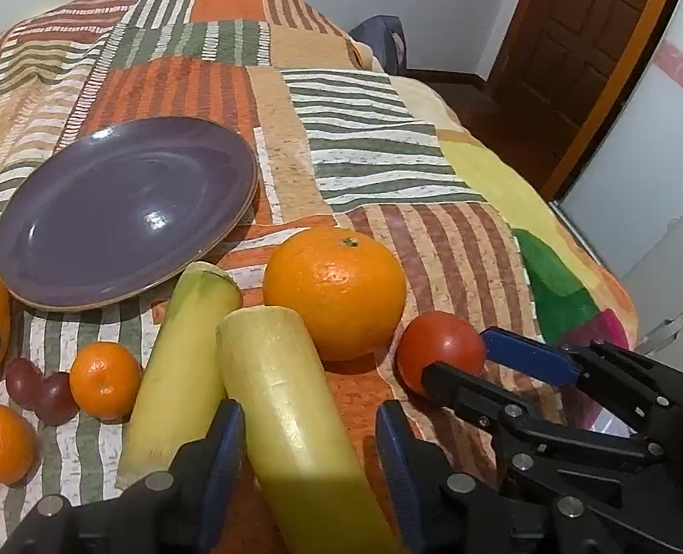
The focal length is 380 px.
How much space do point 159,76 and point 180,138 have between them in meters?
0.147

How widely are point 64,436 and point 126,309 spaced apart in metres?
0.076

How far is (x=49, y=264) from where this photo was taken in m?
0.184

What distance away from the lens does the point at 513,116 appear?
183.8cm

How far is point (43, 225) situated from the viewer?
198mm

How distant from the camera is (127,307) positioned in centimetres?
17.9

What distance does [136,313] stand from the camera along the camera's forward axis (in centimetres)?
17.7

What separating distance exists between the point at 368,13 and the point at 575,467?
1792 mm

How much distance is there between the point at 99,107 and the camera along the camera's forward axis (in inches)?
11.60

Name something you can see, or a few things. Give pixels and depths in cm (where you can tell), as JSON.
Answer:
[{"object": "purple plate", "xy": [113, 213], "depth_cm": 21.8}, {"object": "wooden door", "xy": [582, 28]}]

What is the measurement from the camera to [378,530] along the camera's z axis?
0.317 feet

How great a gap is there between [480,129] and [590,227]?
0.794 meters

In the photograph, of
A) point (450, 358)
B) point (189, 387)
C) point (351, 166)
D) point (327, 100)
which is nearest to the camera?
point (189, 387)

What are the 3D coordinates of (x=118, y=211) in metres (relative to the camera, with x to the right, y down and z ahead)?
(-0.147, -0.048, 0.220)

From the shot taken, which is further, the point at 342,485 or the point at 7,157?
the point at 7,157

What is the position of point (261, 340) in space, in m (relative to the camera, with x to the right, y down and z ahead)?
(-0.028, 0.022, 0.129)

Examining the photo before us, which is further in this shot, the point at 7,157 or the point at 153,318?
the point at 7,157

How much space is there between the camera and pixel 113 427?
0.442 ft
